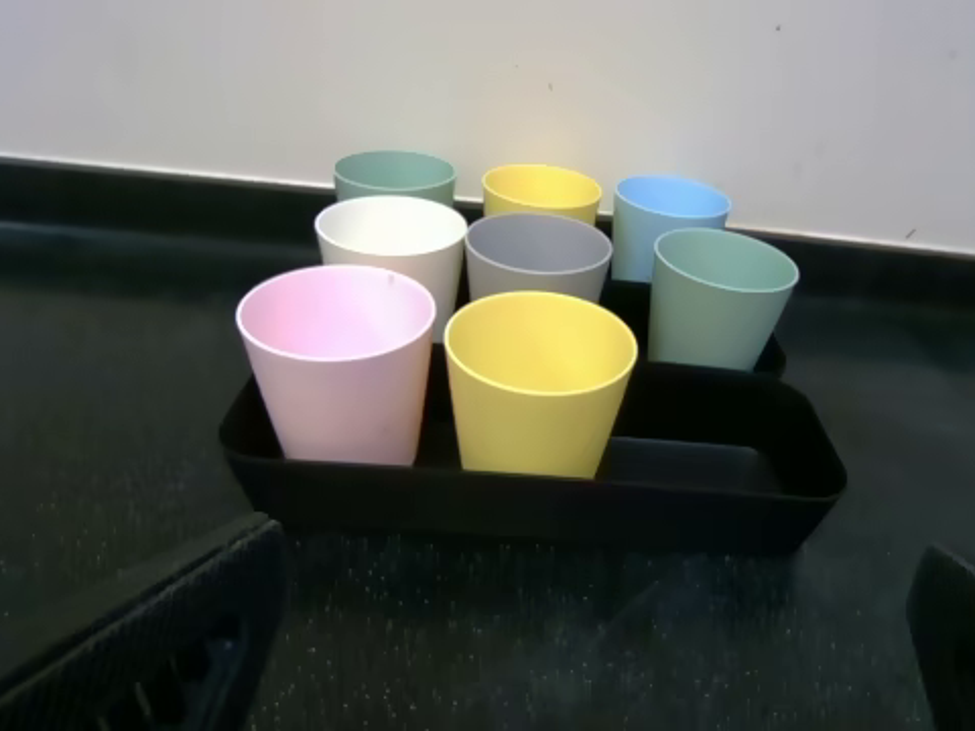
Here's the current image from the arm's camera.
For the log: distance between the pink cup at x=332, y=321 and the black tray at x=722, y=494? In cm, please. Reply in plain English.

Taking depth into account, the pink cup at x=332, y=321 and the black tray at x=722, y=494 are 17.8 centimeters apart.

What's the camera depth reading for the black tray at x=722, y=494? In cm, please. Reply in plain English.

The camera is separated from the black tray at x=722, y=494 by 25.4 centimeters.

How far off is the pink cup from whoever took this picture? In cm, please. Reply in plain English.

The scene depth at the pink cup is 28.4 centimeters.

